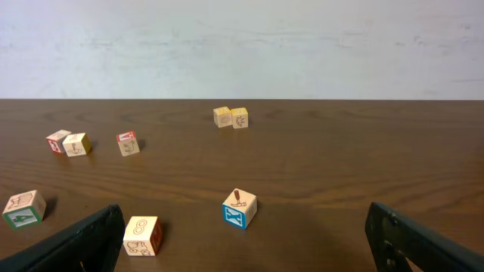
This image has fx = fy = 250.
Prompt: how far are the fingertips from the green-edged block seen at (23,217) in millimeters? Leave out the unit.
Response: 333

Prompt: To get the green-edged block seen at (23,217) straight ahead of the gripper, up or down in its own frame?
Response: down

